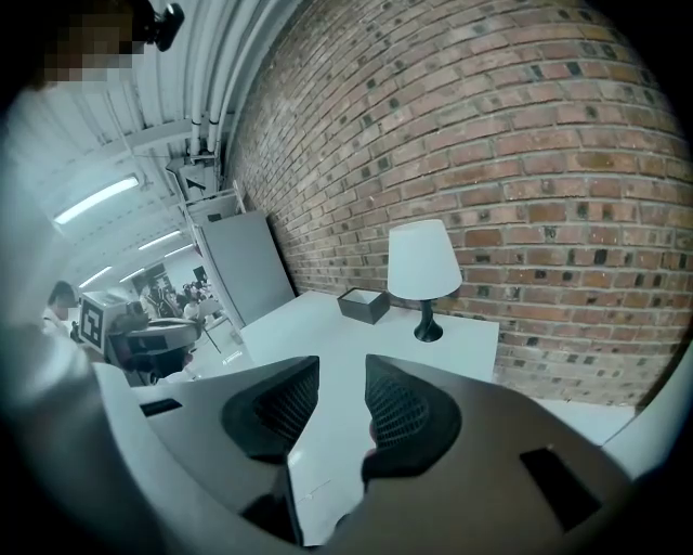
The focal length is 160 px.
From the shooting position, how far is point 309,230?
38.03 inches

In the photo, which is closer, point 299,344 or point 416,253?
point 416,253

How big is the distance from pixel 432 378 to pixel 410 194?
542mm

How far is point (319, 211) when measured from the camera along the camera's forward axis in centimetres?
82.6

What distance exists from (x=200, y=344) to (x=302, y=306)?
2.87 metres

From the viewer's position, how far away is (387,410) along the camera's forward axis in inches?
3.00

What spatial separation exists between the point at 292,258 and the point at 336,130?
3.165 feet

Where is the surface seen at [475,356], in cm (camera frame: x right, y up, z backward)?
(36.1, -22.7, -35.6)

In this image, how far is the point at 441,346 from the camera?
1.436 feet

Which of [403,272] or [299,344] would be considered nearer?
[403,272]

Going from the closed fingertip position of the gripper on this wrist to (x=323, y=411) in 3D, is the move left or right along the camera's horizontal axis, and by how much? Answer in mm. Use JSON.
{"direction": "left", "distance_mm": 52}

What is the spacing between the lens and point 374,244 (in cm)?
67.4

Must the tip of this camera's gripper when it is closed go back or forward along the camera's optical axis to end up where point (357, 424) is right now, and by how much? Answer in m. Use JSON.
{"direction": "forward", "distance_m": 0.195}

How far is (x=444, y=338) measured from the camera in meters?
0.46

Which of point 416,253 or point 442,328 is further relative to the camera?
point 442,328

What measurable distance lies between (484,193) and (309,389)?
54.0 cm

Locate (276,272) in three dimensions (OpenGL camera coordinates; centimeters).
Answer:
(-56.4, 1.3, -127.9)

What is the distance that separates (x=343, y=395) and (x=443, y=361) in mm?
291

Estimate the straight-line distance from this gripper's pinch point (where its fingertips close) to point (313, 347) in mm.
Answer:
584

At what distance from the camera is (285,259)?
141.0 centimetres

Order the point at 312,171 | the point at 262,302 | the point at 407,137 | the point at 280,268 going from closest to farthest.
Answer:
the point at 407,137 → the point at 312,171 → the point at 262,302 → the point at 280,268

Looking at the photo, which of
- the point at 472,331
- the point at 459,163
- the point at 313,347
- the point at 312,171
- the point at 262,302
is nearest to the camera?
the point at 459,163

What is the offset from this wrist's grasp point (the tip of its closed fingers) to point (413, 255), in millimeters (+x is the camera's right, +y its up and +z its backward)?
(169, 99, -270)

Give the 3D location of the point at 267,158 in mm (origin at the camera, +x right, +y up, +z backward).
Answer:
(-556, 827, -967)

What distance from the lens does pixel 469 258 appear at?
1.411 feet

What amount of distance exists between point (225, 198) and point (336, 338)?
1.83 m

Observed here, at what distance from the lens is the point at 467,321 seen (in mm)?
486
